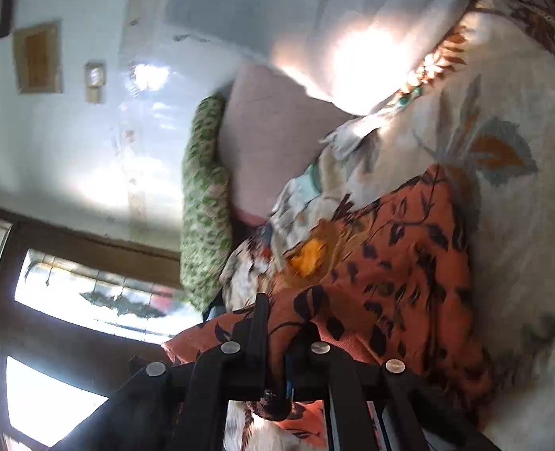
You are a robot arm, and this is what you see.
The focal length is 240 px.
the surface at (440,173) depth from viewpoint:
17cm
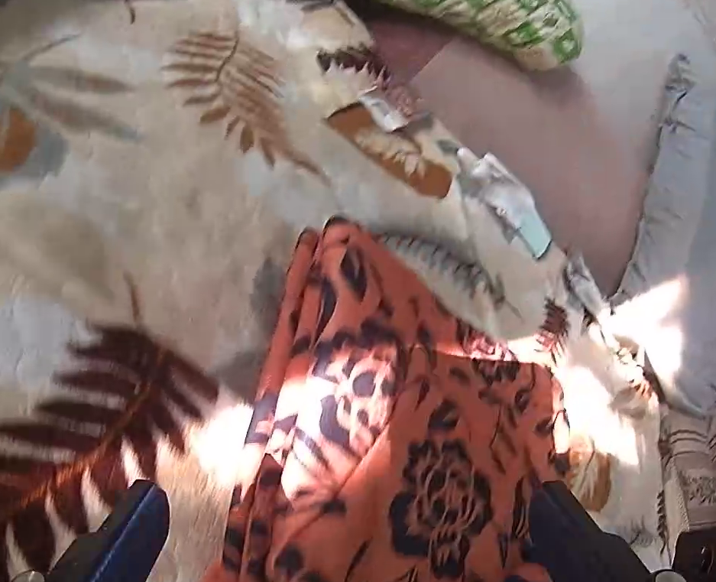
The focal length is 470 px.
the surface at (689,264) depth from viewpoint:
57cm
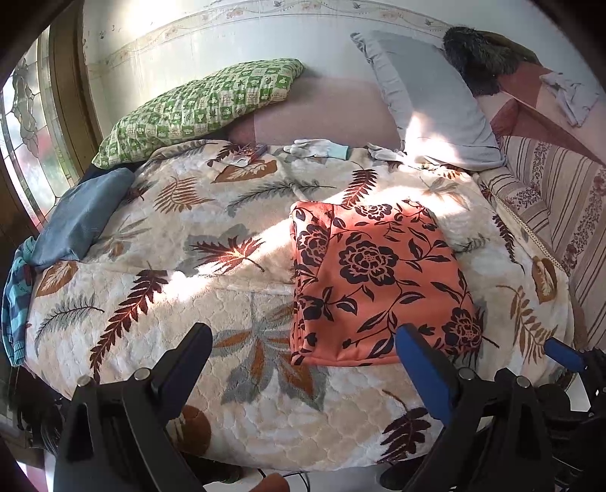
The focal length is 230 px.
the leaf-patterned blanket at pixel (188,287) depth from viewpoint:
30cm
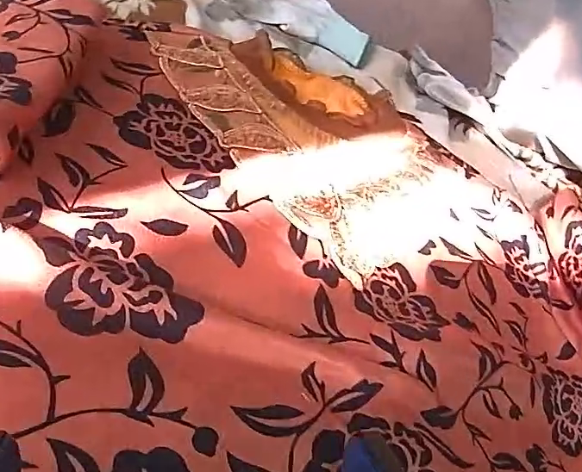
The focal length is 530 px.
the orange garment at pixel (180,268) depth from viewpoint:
25cm
